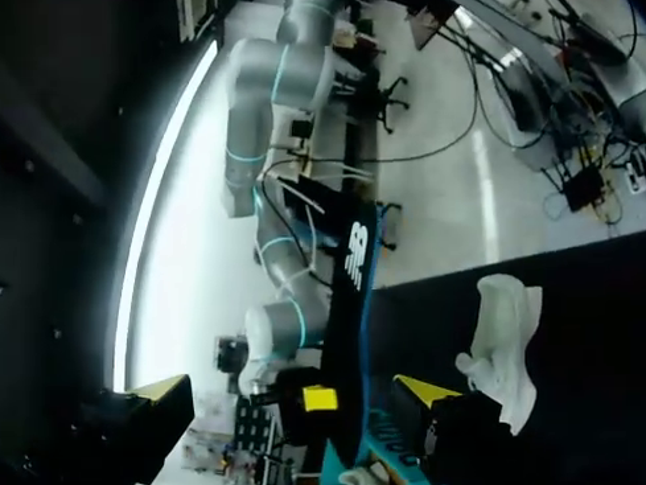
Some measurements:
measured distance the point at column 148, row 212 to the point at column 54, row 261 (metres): 1.2
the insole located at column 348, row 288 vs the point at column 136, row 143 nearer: insole located at column 348, row 288
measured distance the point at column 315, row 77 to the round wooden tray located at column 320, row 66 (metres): Round wooden tray not visible
